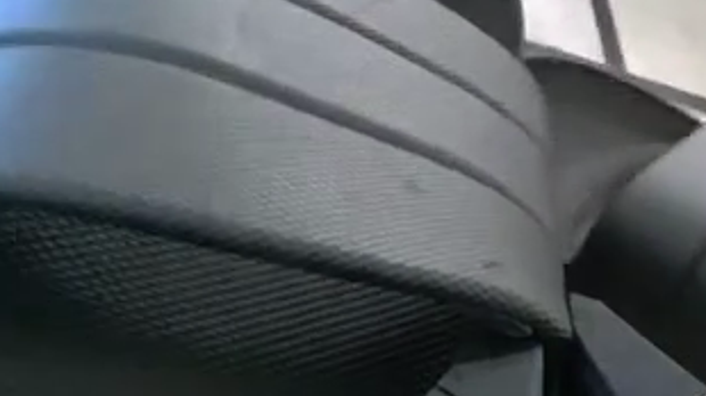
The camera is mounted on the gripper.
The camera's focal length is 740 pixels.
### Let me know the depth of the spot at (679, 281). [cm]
Around 15.2 cm.

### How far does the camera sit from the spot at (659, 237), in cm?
Approximately 15.7 cm.

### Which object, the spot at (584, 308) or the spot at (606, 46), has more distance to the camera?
Looks like the spot at (606, 46).

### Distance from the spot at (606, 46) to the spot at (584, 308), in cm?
Around 210.4 cm, point to point.

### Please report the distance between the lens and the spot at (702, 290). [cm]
Its depth is about 14.8 cm.

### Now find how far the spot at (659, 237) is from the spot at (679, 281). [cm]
I'd say 1.1 cm.

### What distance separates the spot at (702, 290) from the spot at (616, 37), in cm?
I get 208.3 cm.

